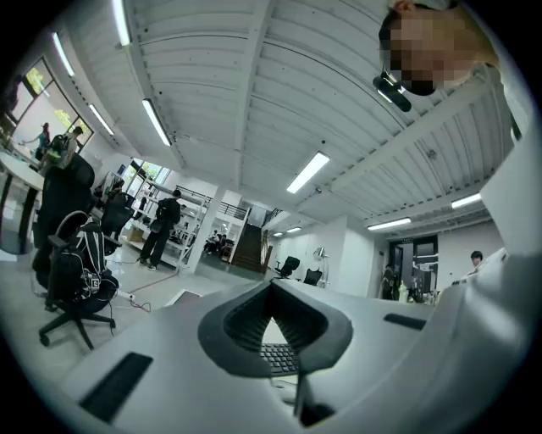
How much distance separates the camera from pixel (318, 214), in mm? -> Around 4353 mm
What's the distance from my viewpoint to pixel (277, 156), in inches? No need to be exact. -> Around 97 in
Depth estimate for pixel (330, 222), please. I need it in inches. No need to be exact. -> Around 169 in
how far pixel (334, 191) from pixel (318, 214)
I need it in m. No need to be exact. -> Around 1.49 m
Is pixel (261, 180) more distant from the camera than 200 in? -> No
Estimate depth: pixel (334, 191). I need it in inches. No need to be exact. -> Around 116 in
